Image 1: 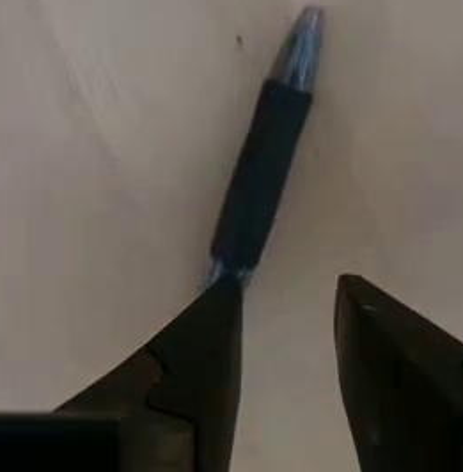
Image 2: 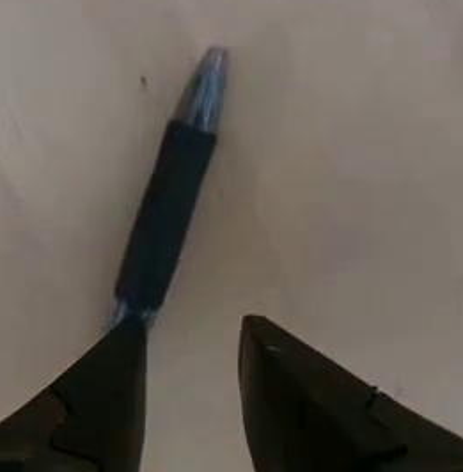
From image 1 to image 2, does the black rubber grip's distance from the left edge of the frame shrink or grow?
Shrink
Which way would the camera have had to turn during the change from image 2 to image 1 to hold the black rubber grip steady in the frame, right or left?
Right
